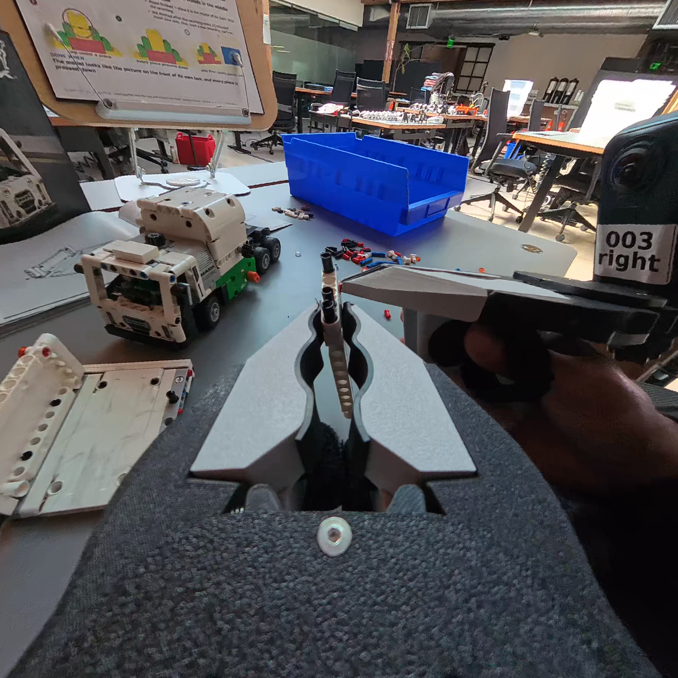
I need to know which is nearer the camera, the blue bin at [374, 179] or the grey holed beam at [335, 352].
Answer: The grey holed beam.
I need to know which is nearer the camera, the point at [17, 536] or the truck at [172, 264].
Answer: The point at [17, 536].
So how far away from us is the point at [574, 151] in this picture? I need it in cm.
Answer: Around 208.1 cm.
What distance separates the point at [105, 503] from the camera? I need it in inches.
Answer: Around 5.9 in.
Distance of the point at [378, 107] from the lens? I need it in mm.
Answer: Around 3572 mm.
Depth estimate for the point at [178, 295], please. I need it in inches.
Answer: Around 8.0 in.
